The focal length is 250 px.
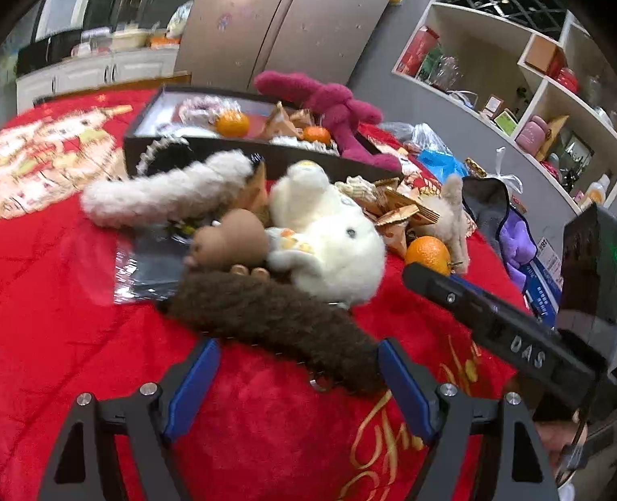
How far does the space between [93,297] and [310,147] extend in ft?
0.864

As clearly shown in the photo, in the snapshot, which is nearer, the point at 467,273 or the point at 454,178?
the point at 454,178

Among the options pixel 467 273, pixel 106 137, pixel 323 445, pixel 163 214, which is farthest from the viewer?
pixel 467 273

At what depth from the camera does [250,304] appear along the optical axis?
108mm

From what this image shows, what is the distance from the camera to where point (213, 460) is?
7.3 cm

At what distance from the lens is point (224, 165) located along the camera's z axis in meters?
0.134

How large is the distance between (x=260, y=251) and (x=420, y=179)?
1.249ft

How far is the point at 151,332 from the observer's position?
0.342 ft

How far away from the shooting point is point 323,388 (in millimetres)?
117

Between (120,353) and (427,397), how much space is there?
5.36 inches

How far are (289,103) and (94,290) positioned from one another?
39.2 cm

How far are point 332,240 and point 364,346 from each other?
56mm

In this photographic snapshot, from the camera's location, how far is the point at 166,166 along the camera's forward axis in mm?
162

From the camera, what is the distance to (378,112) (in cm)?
29.5

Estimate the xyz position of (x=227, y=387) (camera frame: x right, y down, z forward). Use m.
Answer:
(-0.038, 0.065, 0.101)

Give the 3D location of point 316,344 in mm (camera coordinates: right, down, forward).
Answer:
(4, 43, 108)

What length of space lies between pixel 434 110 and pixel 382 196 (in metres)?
0.853

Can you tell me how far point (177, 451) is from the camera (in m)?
0.070

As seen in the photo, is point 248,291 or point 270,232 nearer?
point 248,291

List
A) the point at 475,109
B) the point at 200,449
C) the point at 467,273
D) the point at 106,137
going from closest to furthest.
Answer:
the point at 200,449 < the point at 106,137 < the point at 467,273 < the point at 475,109

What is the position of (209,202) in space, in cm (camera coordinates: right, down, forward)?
(-5.7, -2.8, 13.4)

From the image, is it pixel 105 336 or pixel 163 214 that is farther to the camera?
pixel 163 214

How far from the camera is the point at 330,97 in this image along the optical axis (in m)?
0.301
